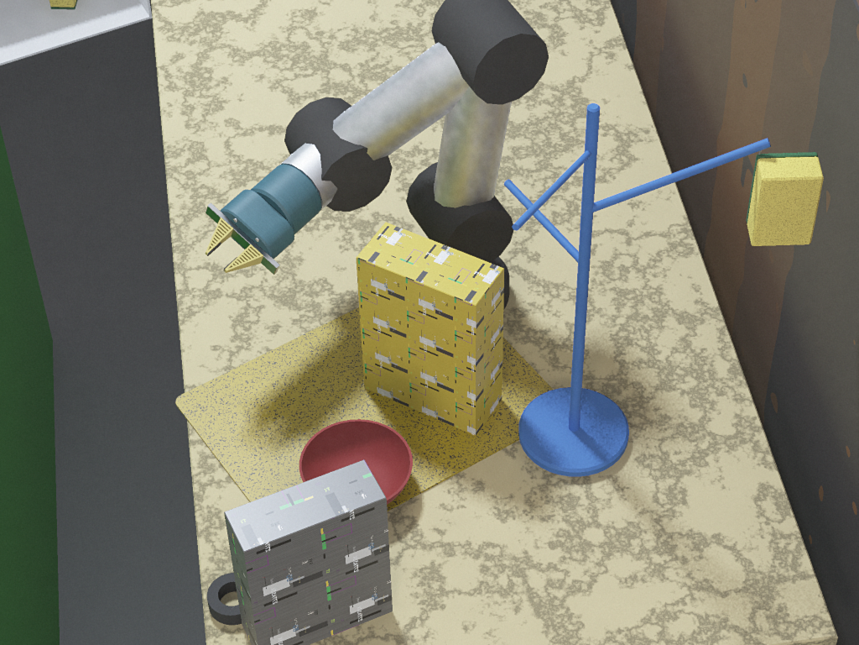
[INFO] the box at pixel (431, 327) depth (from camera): 2.12m
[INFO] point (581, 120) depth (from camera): 2.60m
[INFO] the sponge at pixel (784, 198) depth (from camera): 1.89m
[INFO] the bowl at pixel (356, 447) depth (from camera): 2.19m
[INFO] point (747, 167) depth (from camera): 2.36m
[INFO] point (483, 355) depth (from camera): 2.14m
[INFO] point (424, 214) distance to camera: 2.25m
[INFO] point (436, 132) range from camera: 2.59m
